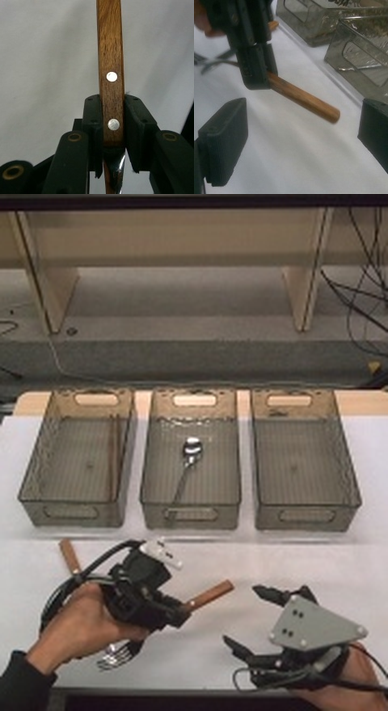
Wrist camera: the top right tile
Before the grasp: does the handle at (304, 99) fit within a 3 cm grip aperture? yes
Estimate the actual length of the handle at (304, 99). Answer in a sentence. That's around 7.5 cm.
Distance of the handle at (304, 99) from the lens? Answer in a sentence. I'd estimate 16.3 cm.
